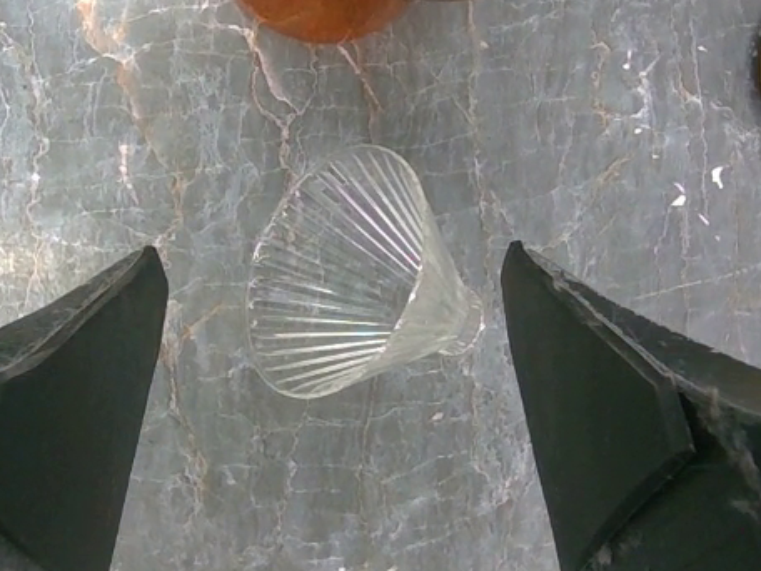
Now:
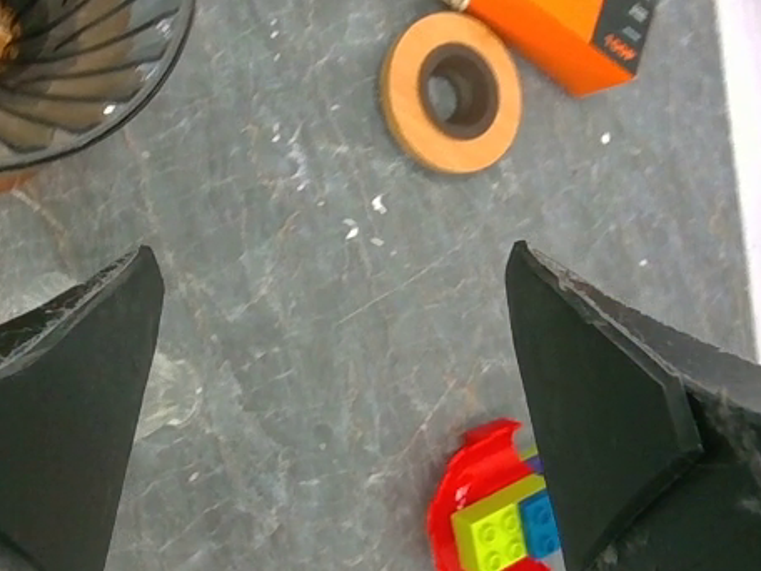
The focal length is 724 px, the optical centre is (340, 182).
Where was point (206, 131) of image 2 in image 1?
[553, 35]
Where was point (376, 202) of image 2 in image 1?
[715, 173]
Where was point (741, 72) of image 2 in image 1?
out of view
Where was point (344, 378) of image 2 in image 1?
hidden
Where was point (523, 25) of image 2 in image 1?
out of view
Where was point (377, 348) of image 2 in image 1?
hidden
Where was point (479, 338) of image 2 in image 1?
out of view
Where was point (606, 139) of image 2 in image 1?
out of view
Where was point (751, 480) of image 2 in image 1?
on the gripper
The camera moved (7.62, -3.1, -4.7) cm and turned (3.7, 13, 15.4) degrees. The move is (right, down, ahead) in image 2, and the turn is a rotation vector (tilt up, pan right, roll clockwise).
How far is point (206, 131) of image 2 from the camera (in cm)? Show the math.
Match in image 1: (553, 35)
Lens distortion: small
With the camera's turn undone = (553, 35) rotated by (-3.7, -13, -15.4) degrees = (345, 59)
Disparity in x = 345 - 206 = 139 px
Pixels from centre = 345 - 340 = 5 px
Depth = (focal length · move right - pixels from centre · move ahead) / disparity = (724 · 7.62 - 5 · (-4.7)) / 139 = (5516.88 - (-23.5)) / 139 = 5540.38 / 139 = 39.9 cm
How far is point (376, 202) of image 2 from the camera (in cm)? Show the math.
Match in image 1: (715, 173)
Lens distortion: small
With the camera's turn undone = (715, 173) rotated by (-3.7, -13, -15.4) degrees = (519, 148)
Disparity in x = 519 - 376 = 143 px
Pixels from centre = 519 - 340 = 179 px
Depth = (focal length · move right - pixels from centre · move ahead) / disparity = (724 · 7.62 - 179 · (-4.7)) / 143 = (5516.88 - (-841.3)) / 143 = 6358.18 / 143 = 44.5 cm
